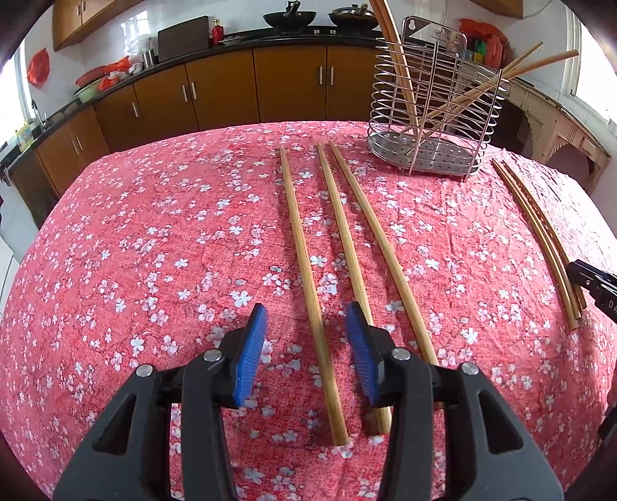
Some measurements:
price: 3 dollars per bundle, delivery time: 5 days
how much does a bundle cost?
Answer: a bundle costs 3 dollars.
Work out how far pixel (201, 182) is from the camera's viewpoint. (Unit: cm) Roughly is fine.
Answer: 21
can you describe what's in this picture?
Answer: a robot gripper with two black fingers reaches over a flowery table with thin wooden sticks lying on it and a metal wire basket at the back, in a kitchen with brown cabinets.
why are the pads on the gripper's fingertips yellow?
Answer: they're blue, not yellow
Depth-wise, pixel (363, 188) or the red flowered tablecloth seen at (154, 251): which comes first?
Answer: red flowered tablecloth seen at (154, 251)
